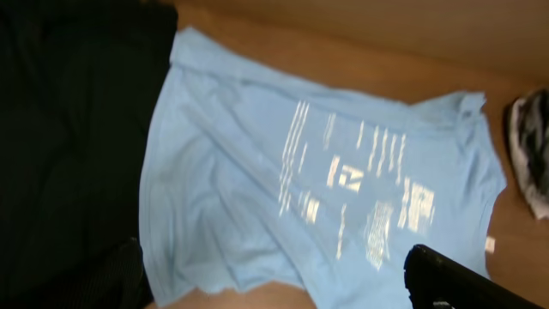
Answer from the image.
how far away is pixel x=391, y=227 from the camera in this shot
Roughly is fine. Say it as you would aloud.
=> Five hundred twenty-seven millimetres
Which is at a greater distance from the camera, pixel x=419, y=288 or pixel x=228, y=102?
=> Pixel x=228, y=102
Compared to pixel x=121, y=169, how much farther from the lens is pixel x=481, y=134? Roughly is fine. Say it as you would aloud.
=> One hundred eighty-three millimetres
Pixel x=98, y=150 — depth? Roughly is fine. Say it as you would aloud.
=> Four hundred twenty millimetres
Give me the range from the camera to pixel x=78, y=209. Roughly is fine. Say it as you would aloud.
=> Four hundred three millimetres
